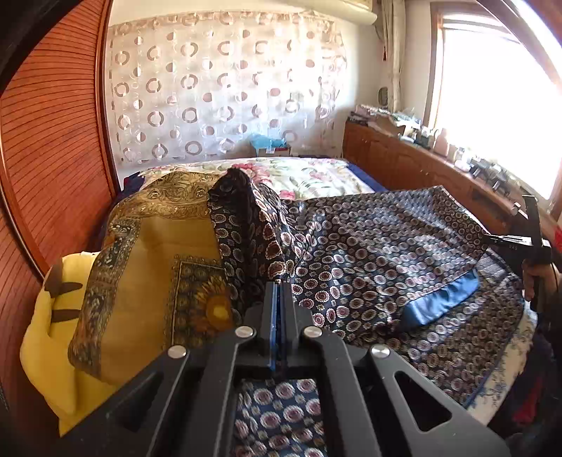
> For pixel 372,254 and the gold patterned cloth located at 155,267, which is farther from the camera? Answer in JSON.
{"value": "pixel 372,254"}
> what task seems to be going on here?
Someone seems to be folding or spreading out a dark patterned cloth on a bed.
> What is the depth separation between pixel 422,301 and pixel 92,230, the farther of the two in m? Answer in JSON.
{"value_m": 0.458}
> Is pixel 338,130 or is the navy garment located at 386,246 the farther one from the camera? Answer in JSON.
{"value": "pixel 338,130"}
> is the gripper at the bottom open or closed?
It looks closed or nearly so, with its fingers close together.
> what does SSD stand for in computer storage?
Solid-state drive
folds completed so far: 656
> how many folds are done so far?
656 folds have been completed so far.
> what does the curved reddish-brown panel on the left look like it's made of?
Wood, or a wood-look finish
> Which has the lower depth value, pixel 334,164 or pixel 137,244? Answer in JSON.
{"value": "pixel 137,244"}
